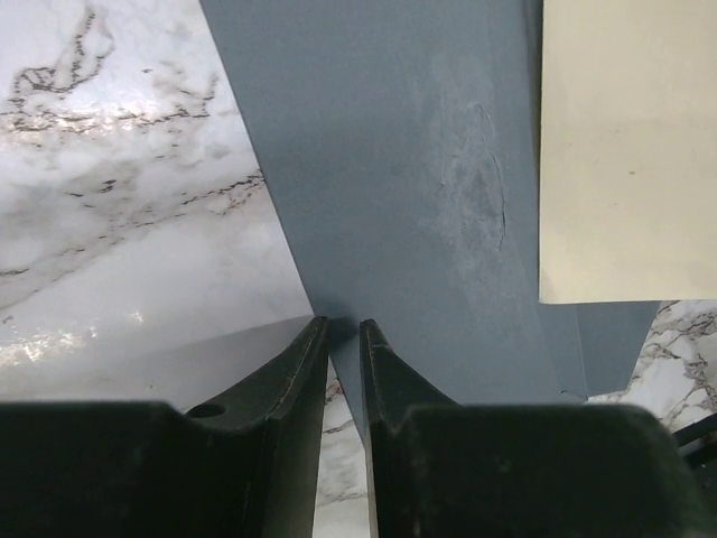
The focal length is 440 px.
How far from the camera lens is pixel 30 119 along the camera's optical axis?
111 millimetres

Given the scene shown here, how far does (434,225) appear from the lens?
15.9cm

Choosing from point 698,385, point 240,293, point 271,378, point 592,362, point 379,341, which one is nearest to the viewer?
point 271,378

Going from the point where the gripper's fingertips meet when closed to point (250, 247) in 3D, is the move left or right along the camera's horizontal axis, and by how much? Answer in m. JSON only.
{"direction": "left", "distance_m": 0.029}

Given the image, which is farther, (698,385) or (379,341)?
(698,385)

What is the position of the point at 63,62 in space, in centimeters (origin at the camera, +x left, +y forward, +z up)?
(7.6, 11.1, 5.4)

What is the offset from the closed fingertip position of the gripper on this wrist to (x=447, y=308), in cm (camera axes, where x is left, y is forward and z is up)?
(-4.0, 2.0, 0.6)

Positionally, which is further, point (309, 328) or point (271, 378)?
point (309, 328)

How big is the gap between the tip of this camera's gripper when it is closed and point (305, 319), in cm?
1.3

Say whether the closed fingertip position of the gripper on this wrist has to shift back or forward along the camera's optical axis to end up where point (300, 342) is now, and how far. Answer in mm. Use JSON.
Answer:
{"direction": "back", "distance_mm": 31}

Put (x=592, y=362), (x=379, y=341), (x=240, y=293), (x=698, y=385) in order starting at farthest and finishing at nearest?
(x=698, y=385) > (x=592, y=362) > (x=240, y=293) > (x=379, y=341)

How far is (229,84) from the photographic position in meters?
0.126

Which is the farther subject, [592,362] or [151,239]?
[592,362]

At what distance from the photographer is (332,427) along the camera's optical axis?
163 millimetres

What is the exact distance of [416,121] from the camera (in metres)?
0.147

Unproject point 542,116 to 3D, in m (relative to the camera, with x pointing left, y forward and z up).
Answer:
(-0.068, 0.164, 0.060)

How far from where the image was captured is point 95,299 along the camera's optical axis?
0.411 ft

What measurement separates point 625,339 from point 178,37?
8.81 inches

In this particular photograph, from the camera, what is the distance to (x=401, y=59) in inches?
5.54

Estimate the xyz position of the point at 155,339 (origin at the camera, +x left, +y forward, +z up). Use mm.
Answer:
(63, 133, -20)

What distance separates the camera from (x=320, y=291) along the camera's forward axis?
149 millimetres

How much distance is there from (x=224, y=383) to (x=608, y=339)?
176mm

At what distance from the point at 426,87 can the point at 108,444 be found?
5.59 inches

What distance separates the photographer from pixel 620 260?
0.177 m

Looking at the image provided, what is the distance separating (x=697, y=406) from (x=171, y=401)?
278 mm

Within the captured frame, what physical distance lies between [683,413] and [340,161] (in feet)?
0.803

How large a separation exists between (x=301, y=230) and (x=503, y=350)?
0.101 meters
